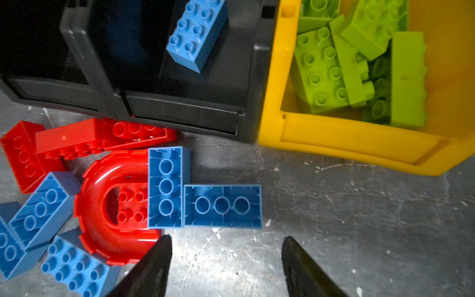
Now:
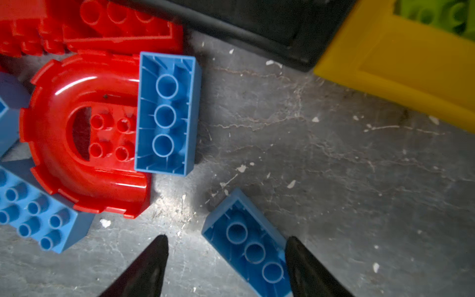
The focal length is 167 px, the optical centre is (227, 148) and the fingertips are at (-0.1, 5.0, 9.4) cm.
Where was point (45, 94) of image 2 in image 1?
[90, 182]
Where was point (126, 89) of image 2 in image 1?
[141, 170]
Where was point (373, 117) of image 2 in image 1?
[319, 161]
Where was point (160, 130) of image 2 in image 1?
[164, 196]
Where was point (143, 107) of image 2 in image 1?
[152, 182]
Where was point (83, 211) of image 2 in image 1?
[112, 265]
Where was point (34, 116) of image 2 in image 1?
[83, 198]
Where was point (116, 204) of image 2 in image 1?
[136, 256]
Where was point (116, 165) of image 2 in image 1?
[135, 226]
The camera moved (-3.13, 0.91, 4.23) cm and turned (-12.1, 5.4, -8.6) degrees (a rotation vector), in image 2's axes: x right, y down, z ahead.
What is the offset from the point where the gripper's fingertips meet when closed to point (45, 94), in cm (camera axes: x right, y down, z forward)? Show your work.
In image 1: (90, 182)
Lens distortion: small, but non-square pixels can throw off triangulation
Depth by eye: about 10.6 cm
Right of the camera = (x - centre x) * depth / focal length = (45 - 227) * 10.6 / 167 = -11.6 cm
Down from the camera = (y - centre y) * depth / focal length = (94 - 148) * 10.6 / 167 = -3.4 cm
Offset = (right, down, depth) - fingertips = (-11.6, -3.4, 10.6) - (-0.1, 5.0, 9.4) = (-11.5, -8.4, 1.2) cm
If I closed now, would that point be between the fingertips? no
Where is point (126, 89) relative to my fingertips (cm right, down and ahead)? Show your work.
In image 1: (141, 170)
Lens distortion: small, but non-square pixels can throw off triangulation
Depth by eye: about 10.7 cm
Right of the camera: about -6.5 cm
Down from the camera: about -3.6 cm
Offset = (right, down, depth) - fingertips = (-6.5, -3.6, 10.7) - (-0.1, 5.0, 9.4) = (-6.4, -8.6, 1.3) cm
If I closed now, would that point be between the fingertips? no
